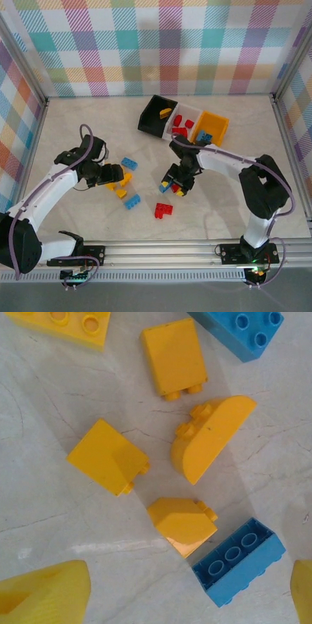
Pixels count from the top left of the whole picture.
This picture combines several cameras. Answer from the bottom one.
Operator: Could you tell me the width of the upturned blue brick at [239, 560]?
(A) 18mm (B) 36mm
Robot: B
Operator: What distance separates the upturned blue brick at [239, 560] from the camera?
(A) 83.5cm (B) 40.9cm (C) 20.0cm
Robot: C
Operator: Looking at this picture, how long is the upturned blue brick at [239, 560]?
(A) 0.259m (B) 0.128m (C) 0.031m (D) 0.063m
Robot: D
